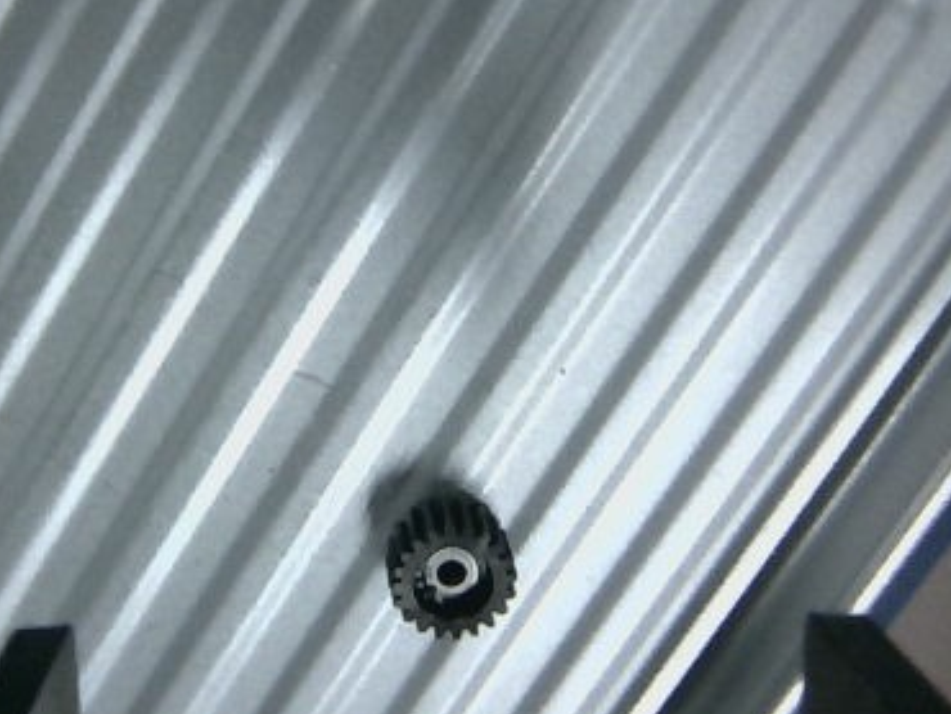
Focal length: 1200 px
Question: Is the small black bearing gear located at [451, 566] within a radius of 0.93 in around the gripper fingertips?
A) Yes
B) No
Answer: B) No

